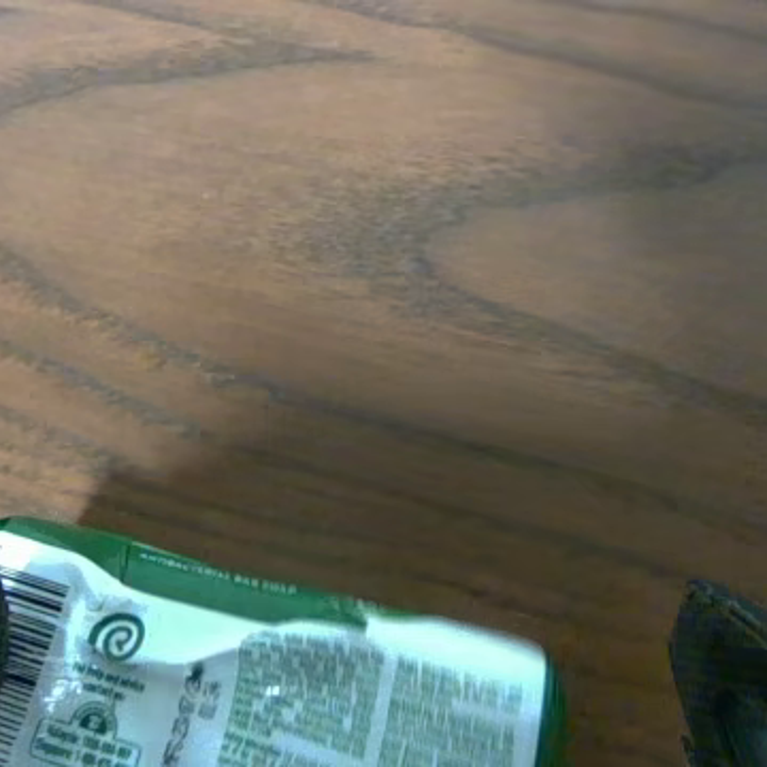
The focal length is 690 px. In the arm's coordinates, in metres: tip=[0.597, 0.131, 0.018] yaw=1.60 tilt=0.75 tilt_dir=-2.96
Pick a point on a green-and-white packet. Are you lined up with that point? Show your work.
Green-and-white packet: at (188, 663)
Where the gripper would land if lowered straight down: (328, 634)
Error right in the picture ~ -0.018 m
Error up in the picture ~ -0.003 m
Picture right, in the arm's axes = (cos(yaw), sin(yaw)) = (cos(1.60), sin(1.60)) = (-0.029, 1.000)
Picture up, in the arm's axes = (-sin(yaw), cos(yaw)) = (-1.000, -0.029)
Move = error right * picture right + error up * picture up = -0.018 * (-0.029, 1.000) + (-0.003) * (-1.000, -0.029) = (0.004, -0.018) m
Goal = tip + move = (0.597, 0.131) + (0.004, -0.018) = (0.601, 0.113) m
Length of the move = sqrt(0.004**2 + (-0.018)**2) = 0.018 m
Lined up (within 0.02 m)? 0.018 < 0.02, so yes
